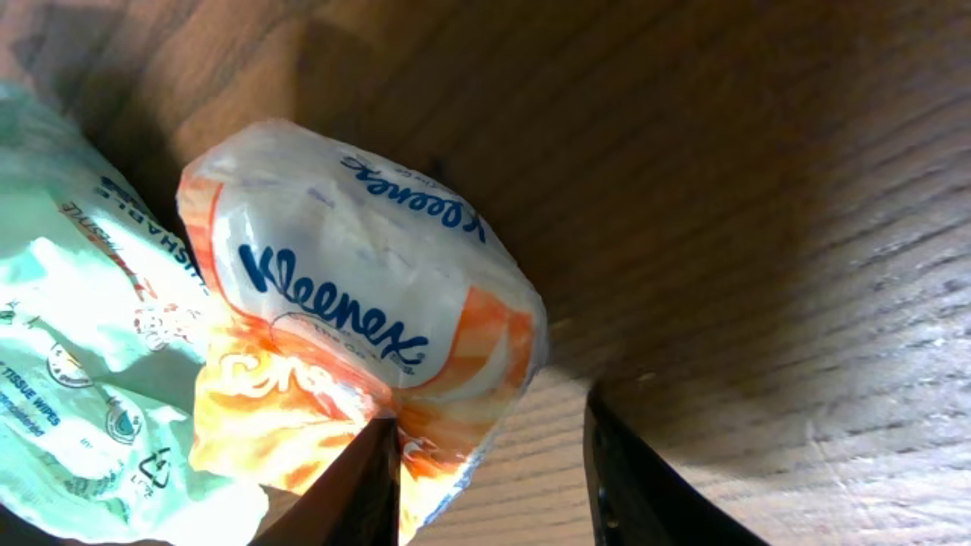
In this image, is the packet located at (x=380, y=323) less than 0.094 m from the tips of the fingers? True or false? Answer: True
